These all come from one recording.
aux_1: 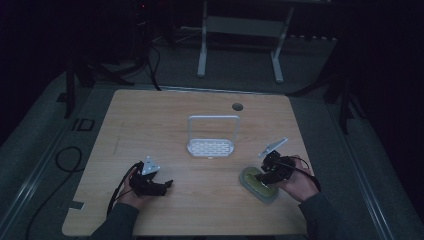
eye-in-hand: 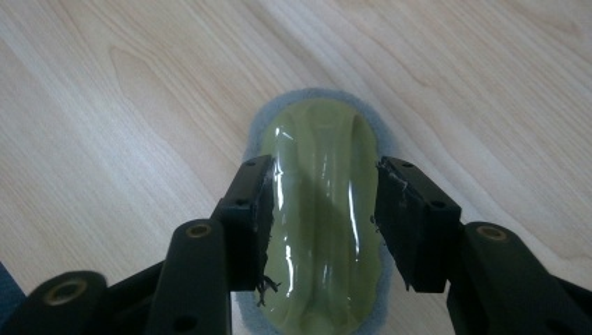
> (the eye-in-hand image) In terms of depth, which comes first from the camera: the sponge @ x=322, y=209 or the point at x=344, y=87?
sponge @ x=322, y=209
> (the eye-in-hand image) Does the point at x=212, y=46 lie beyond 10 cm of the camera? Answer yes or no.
yes
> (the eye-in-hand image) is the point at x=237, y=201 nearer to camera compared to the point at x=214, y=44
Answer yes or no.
yes
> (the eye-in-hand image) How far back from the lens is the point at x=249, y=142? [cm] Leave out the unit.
18.0
